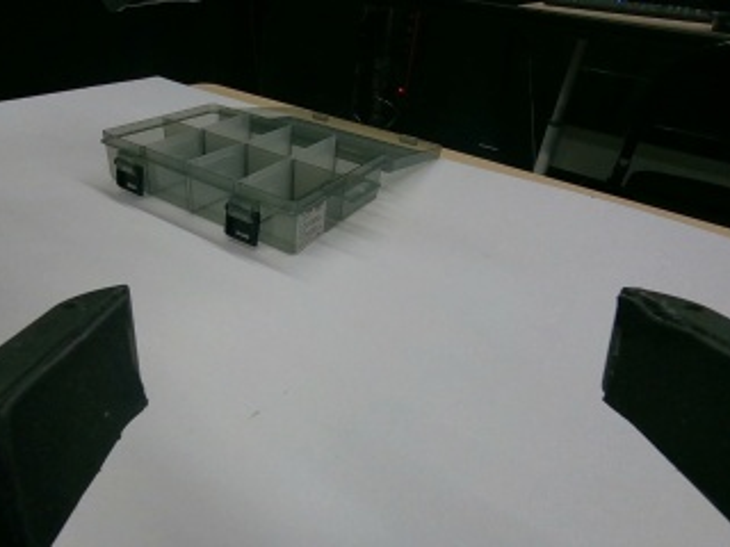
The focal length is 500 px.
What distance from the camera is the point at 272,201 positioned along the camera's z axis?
0.320 m

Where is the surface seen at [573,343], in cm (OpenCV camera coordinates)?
(11.9, 4.0, 29.5)

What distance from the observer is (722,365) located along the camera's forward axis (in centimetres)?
7.3

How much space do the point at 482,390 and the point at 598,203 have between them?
0.960ft

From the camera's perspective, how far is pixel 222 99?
634 millimetres

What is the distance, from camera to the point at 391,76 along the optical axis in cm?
190.3

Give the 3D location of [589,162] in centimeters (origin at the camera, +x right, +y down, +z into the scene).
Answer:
(70.2, -34.7, 161.2)

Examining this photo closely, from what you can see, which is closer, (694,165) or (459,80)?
(694,165)

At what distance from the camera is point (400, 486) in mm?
202

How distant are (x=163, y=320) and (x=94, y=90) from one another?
0.496m

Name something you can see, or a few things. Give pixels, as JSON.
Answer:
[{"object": "box", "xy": [242, 165]}]

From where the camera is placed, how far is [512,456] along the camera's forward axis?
0.729ft

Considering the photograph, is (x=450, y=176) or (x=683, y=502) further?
(x=450, y=176)

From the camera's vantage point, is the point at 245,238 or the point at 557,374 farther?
the point at 245,238

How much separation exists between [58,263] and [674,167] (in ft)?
5.304

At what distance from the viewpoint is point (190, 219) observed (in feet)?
1.186

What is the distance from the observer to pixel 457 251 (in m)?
0.368

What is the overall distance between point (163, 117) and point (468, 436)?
35.4cm
